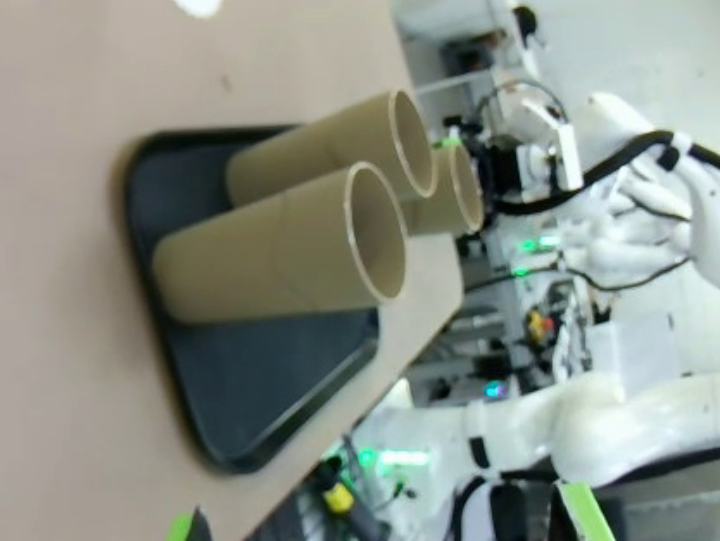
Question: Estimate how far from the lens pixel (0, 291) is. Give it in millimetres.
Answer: 305 millimetres

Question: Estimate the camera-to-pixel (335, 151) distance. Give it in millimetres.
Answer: 458 millimetres

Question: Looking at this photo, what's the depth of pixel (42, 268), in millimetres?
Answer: 333 millimetres

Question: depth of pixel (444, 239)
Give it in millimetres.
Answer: 1044 millimetres

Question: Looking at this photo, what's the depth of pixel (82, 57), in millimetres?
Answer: 384 millimetres

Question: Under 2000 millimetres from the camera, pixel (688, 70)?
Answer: no

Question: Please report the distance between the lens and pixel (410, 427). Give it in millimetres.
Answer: 993 millimetres

